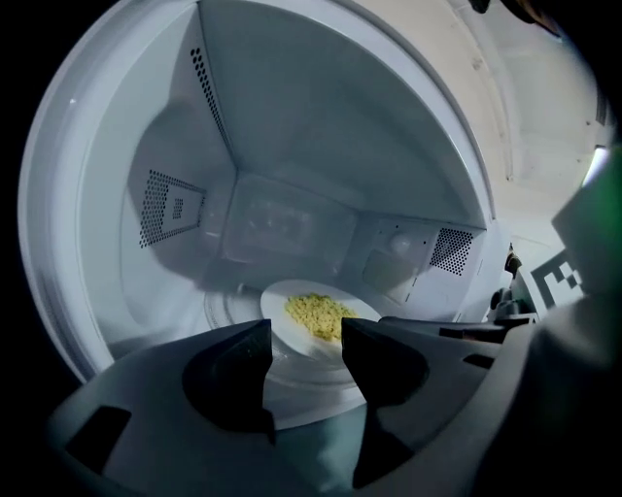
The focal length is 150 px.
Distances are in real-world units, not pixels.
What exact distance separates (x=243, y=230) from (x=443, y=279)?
34.4 centimetres

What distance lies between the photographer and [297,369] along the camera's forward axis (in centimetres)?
9.8

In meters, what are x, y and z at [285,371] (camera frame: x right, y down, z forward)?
(-0.020, 0.100, 0.097)

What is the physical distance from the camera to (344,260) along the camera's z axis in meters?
0.36

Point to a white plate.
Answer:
(282,317)

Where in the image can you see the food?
(318,312)

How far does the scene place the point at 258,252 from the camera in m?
0.30

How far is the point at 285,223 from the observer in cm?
30.4

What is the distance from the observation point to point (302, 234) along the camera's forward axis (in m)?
0.32

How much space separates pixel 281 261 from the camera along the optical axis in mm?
321

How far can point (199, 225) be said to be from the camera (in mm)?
186

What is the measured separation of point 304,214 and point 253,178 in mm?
126

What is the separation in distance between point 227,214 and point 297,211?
0.455 ft

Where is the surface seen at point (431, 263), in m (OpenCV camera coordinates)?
(0.174, 0.022, 0.174)

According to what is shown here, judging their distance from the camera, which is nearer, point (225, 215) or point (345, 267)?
point (225, 215)

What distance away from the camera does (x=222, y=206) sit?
0.732 ft

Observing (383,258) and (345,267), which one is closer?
(383,258)

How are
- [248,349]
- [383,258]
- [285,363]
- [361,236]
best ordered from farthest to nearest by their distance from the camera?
[361,236] → [383,258] → [285,363] → [248,349]

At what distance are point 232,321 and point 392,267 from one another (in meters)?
0.25
